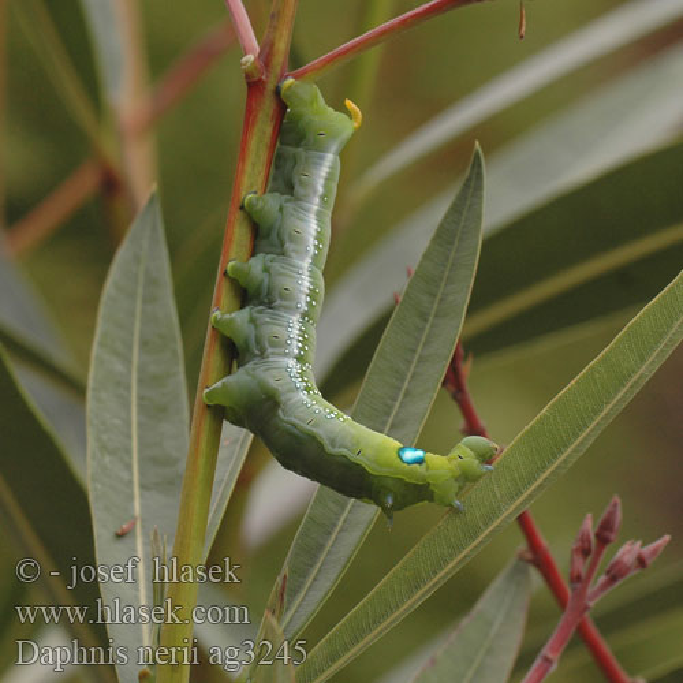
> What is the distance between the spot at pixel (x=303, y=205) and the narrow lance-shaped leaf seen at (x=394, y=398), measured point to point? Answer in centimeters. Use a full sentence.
The vector from the spot at pixel (x=303, y=205) to the narrow lance-shaped leaf seen at (x=394, y=398) has a length of 2.9 cm.
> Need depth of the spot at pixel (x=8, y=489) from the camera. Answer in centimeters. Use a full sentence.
In camera coordinates, the spot at pixel (x=8, y=489) has a depth of 21.0 cm.
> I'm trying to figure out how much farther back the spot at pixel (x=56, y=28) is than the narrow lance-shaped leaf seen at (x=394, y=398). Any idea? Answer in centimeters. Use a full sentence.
The depth offset of the spot at pixel (x=56, y=28) relative to the narrow lance-shaped leaf seen at (x=394, y=398) is 8.9 cm.
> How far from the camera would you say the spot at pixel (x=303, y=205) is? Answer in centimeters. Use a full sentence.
From the look of it, the spot at pixel (x=303, y=205) is 19.7 cm from the camera.
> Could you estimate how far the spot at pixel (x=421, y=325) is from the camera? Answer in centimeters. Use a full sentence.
The camera is separated from the spot at pixel (x=421, y=325) by 19.6 cm.
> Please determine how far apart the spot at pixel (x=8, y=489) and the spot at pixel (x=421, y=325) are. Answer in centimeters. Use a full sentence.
The distance from the spot at pixel (x=8, y=489) to the spot at pixel (x=421, y=325) is 6.5 cm.
